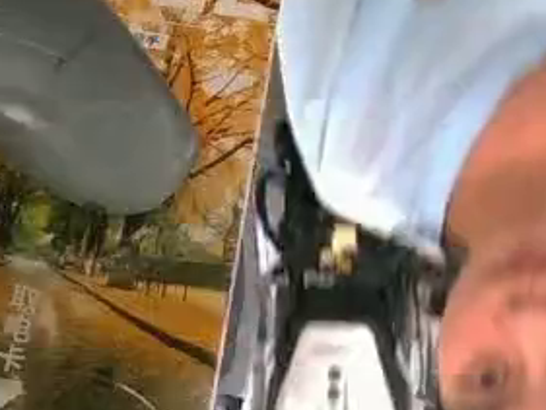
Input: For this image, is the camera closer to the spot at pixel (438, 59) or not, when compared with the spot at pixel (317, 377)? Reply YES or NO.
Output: YES
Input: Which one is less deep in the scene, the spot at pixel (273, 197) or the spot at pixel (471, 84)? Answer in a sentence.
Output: The spot at pixel (471, 84) is the nearer one.
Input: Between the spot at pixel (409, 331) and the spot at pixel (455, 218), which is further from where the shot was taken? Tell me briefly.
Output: The spot at pixel (409, 331), I'd say.
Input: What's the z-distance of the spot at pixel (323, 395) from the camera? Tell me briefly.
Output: Maybe 1.79 meters.
